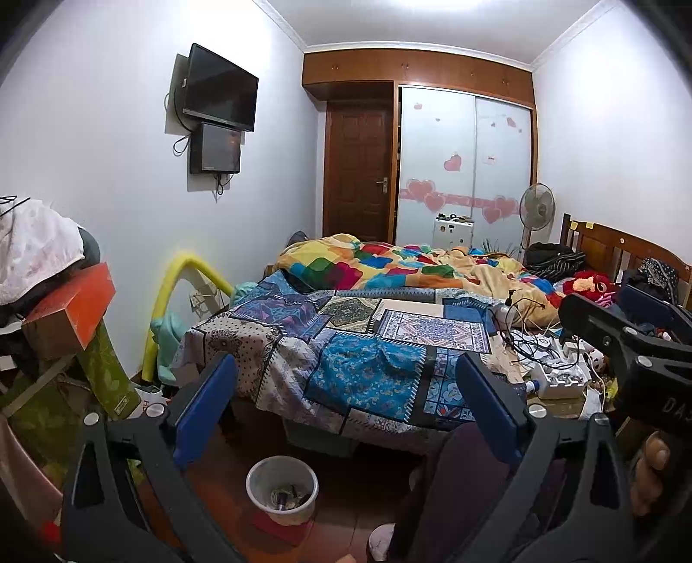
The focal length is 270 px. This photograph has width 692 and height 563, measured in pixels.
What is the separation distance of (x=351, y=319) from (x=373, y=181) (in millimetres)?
2647

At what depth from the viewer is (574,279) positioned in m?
1.090

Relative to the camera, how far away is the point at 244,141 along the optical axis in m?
1.586

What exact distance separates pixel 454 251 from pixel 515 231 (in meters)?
1.321

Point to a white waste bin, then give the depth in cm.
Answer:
(282,490), 59.3 cm

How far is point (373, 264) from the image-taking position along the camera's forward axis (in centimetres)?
125.1

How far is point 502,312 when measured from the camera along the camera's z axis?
0.818m

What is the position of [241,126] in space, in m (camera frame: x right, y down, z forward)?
(-0.663, -0.962, 1.376)

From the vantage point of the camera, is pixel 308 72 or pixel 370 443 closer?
pixel 370 443

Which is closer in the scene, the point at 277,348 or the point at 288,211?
the point at 277,348

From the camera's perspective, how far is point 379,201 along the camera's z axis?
313.1cm

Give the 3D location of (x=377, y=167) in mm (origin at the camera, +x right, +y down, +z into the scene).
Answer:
(374, -1345, 2999)

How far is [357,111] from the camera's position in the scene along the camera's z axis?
110.71 inches

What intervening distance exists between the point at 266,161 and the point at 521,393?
7.186 feet

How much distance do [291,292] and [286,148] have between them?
1738 millimetres

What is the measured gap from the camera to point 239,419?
0.889 metres

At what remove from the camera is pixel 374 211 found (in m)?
3.185
